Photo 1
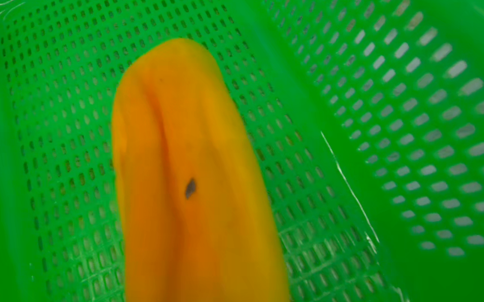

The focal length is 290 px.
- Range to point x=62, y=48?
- Roughly 0.195 m.
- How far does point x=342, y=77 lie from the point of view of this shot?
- That's 0.159 m.
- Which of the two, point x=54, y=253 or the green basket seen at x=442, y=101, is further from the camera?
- Point x=54, y=253 is the more distant one.
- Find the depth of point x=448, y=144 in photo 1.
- Depth: 0.123 m.
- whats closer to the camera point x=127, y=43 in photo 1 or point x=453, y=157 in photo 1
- Should be point x=453, y=157 in photo 1.
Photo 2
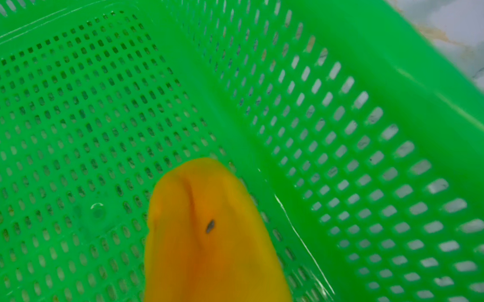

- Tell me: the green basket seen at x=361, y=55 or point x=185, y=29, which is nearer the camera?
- The green basket seen at x=361, y=55.
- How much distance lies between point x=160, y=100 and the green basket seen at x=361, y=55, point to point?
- They're about 0.132 m apart.
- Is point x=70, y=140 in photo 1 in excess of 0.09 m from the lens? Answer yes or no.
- yes
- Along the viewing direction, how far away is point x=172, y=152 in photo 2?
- Depth: 0.179 m.
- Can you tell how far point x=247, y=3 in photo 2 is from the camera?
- I'd estimate 0.140 m.
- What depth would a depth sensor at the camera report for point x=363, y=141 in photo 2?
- 0.120 m or so.
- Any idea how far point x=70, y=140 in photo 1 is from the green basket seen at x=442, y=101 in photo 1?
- I get 0.197 m.
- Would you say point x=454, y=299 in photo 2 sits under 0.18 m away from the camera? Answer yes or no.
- yes
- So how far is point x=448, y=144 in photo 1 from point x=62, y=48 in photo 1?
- Estimated: 0.236 m.
